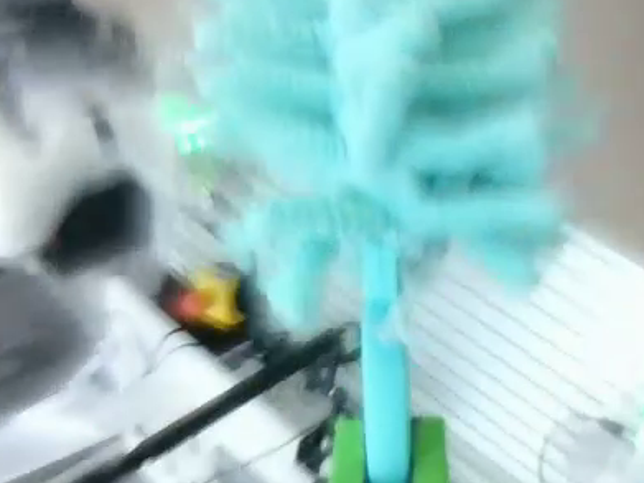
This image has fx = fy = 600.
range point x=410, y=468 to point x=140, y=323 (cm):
99.3
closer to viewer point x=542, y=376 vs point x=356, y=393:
point x=542, y=376
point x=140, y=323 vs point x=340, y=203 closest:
point x=340, y=203
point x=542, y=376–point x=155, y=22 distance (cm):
62.6
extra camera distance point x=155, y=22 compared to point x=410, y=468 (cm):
56.2
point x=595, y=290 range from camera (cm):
56.3
